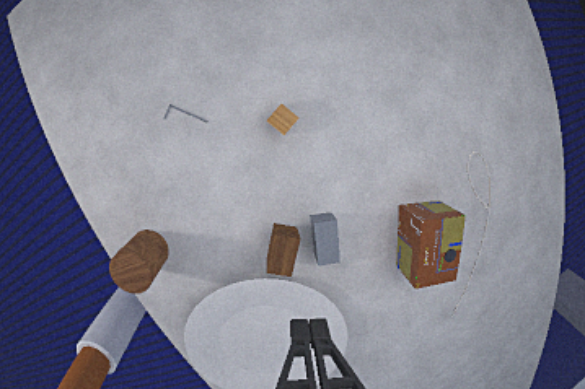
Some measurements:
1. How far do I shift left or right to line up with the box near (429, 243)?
right 7.0 inches
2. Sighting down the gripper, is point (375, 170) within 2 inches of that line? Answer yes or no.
no
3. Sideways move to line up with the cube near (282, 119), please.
left 0.2 inches
